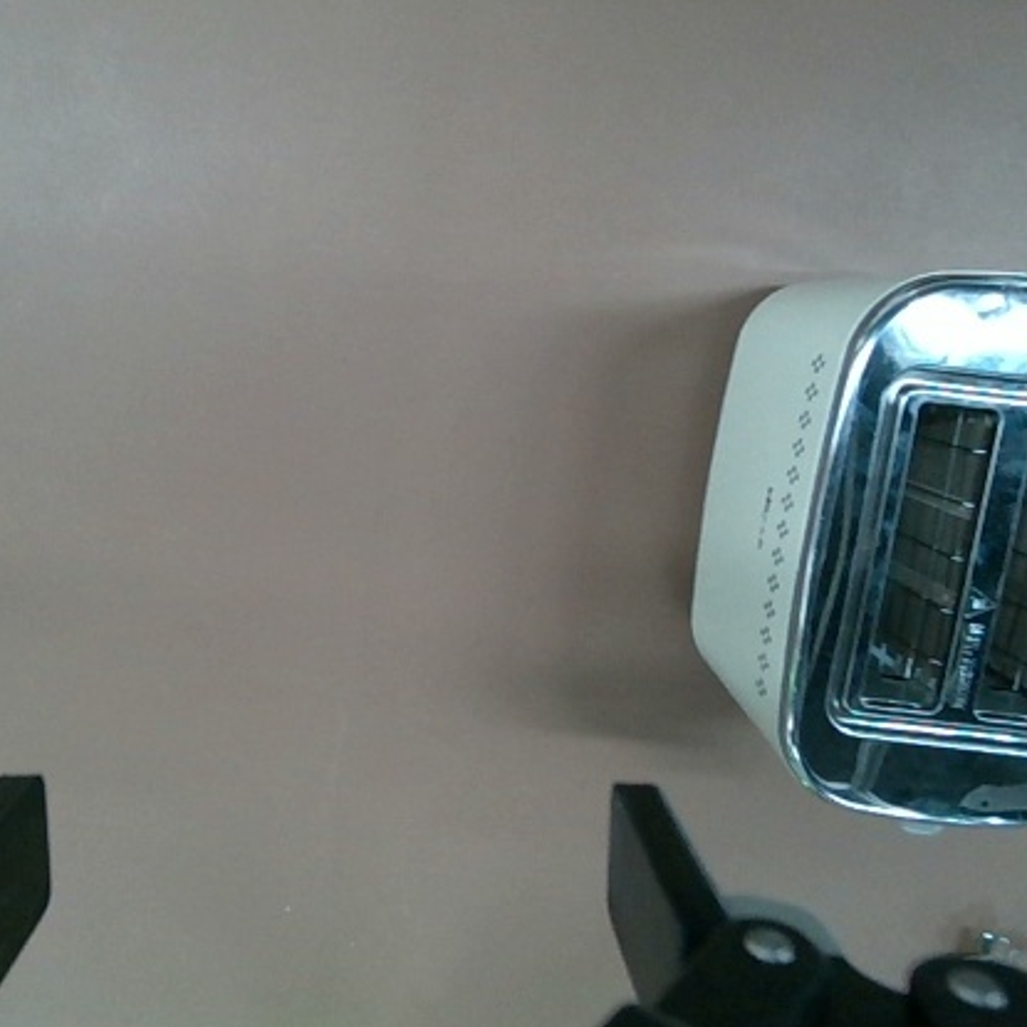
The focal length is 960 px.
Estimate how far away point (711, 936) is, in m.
0.109
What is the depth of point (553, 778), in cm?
62.9
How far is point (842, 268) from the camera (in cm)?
57.5
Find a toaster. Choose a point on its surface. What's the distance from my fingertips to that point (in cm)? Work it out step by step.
Where the fingertips would meet: at (336, 803), depth ≈ 16.4 cm
Toaster: at (946, 476), depth ≈ 43.9 cm
Forward = object depth - fingertip depth = 43.9 - 16.4 = 27.5 cm
Right of the fingertips ≈ 26.3 cm
Down from the fingertips ≈ -5.0 cm
Total distance = √(forward² + right² + down²) = √(27.5² + 26.3² + (-5.0)²) = 38.4 cm
